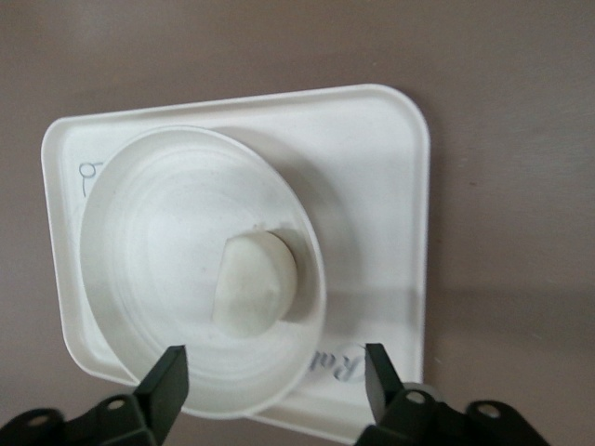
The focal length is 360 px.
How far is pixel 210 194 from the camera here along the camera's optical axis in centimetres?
25.6

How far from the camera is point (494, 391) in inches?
8.15

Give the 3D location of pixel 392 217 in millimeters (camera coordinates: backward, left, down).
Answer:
(-211, -54, -4)

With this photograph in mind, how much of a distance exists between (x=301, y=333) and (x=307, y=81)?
0.540 ft

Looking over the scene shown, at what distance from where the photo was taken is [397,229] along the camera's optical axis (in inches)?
8.31

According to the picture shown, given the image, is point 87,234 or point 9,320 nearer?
point 87,234

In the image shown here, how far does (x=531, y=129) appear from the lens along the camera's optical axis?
182 millimetres

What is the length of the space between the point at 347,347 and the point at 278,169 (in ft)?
0.41

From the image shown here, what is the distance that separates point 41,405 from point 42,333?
0.280 ft

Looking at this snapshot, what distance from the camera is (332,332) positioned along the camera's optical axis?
237mm

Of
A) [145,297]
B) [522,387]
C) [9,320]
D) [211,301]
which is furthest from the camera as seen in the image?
[9,320]

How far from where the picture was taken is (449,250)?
0.671ft

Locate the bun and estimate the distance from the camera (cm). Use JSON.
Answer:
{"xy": [253, 283], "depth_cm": 22.1}

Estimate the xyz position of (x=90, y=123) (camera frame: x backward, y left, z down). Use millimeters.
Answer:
(-289, 169, -82)

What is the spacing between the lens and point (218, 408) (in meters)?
0.26

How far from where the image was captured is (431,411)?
10.2 cm

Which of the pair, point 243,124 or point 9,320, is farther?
point 9,320

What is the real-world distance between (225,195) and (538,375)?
218 millimetres
